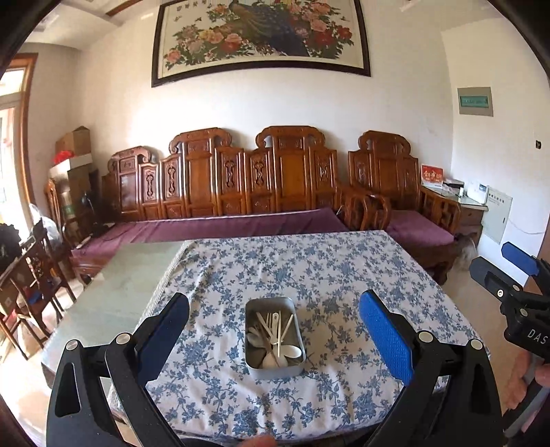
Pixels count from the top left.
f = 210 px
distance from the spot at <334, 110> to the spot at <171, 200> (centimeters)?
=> I get 149.4cm.
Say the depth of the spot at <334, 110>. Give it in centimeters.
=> 142.4cm.
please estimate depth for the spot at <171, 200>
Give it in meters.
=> The camera is 1.557m from the spot at <171, 200>.
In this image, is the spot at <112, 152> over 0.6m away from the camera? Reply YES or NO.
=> YES
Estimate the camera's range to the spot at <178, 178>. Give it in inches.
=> Estimated at 60.2in.
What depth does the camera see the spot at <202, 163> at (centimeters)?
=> It's 150.8cm away.
